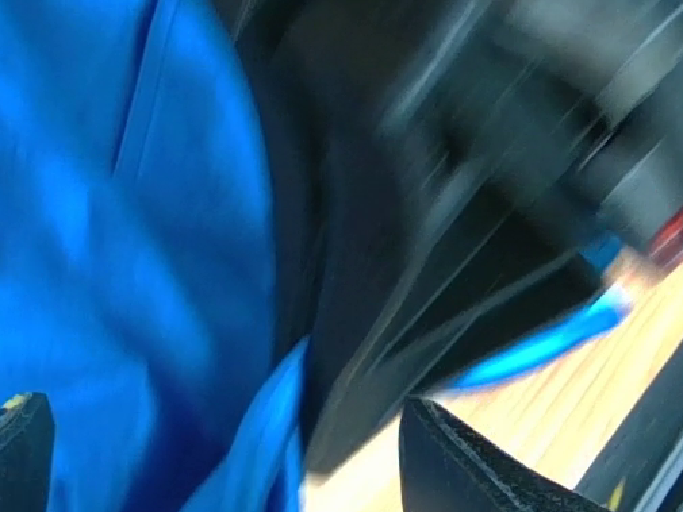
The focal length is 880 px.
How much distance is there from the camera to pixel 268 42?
0.425 ft

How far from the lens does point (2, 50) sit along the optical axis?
0.679ft

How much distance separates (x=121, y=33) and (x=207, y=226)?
0.056 metres

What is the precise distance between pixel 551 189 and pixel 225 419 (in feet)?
0.325

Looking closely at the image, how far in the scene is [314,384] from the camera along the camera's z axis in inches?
6.88

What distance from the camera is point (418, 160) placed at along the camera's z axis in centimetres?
12.1

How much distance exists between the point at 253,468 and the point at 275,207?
49mm

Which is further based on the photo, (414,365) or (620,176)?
(414,365)

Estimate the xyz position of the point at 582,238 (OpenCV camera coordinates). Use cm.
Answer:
(4.2, -0.3, 16.2)

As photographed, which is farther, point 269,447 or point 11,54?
point 11,54

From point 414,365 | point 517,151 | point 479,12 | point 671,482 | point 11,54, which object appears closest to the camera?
point 479,12

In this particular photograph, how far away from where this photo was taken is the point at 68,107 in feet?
0.701

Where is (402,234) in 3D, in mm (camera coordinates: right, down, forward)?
(9, -3, 137)

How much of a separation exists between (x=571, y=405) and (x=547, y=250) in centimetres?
15.3

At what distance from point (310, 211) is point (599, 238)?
52mm

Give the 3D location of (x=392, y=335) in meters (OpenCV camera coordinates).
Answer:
(0.009, 0.016, 0.172)

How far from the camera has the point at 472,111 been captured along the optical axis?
4.68 inches

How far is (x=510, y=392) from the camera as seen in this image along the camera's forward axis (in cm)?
29.1

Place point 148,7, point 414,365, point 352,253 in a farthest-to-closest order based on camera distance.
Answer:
point 148,7
point 414,365
point 352,253

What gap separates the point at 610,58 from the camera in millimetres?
114

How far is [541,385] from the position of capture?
0.992ft

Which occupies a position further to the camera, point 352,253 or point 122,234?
point 122,234

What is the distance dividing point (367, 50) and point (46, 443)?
0.082 metres
